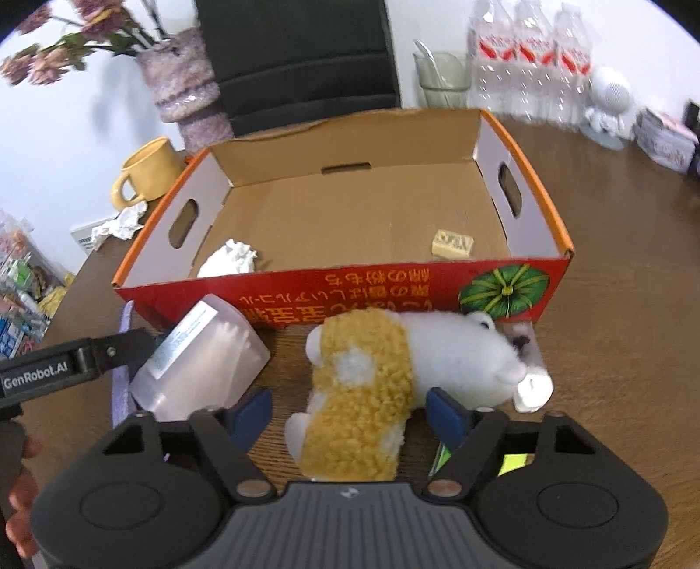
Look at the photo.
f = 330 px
the spot at pixel column 563, row 263 depth estimate:
15.7 cm
depth reading for the spot at pixel column 436, row 333:
16.6 cm
distance camera to the spot at pixel column 239, row 387:
20.7 cm
depth excess of the spot at pixel column 576, row 313 over the spot at pixel column 465, row 460:
14.3 cm
the spot at pixel column 489, row 538 observed depth:
4.1 cm
measured depth of the spot at pixel column 170, row 445:
7.6 cm
